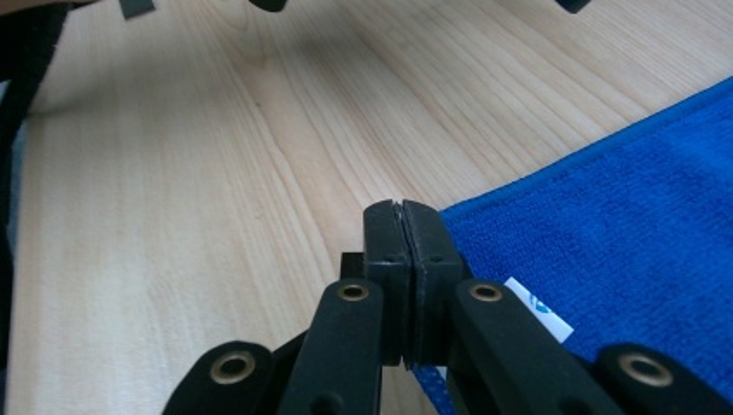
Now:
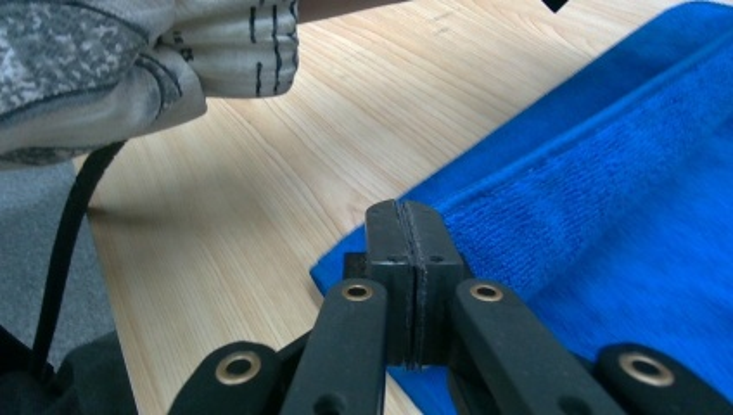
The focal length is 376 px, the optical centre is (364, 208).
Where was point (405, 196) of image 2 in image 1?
hidden
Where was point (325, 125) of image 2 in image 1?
[367, 126]
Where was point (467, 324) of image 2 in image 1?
on the gripper
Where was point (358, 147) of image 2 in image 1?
[411, 176]
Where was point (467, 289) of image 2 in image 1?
on the gripper
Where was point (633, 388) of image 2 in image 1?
on the gripper
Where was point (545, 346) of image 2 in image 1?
on the gripper
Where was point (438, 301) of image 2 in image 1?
on the gripper
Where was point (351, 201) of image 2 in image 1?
hidden
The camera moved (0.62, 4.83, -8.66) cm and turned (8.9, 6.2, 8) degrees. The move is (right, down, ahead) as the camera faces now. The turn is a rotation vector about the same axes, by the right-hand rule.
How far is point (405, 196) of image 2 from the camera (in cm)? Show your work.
In image 1: hidden, so can't triangulate
Estimated depth ≈ 21.2 cm
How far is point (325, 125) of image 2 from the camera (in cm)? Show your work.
In image 1: (367, 126)
Lens distortion: small
Without the rotation = (367, 126) rotated by (-8.9, -6.2, -8) degrees = (319, 188)
Parallax in y = 188 - 125 = 63 px
Pixels from centre = 188 - 208 = -20 px
Depth = (focal length × move down - pixels from centre × move ahead) / parallax = (376 × 4.83 - (-20) × (-8.66)) / 63 = (1816.08 - 173.2) / 63 = 1642.88 / 63 = 26.1 cm
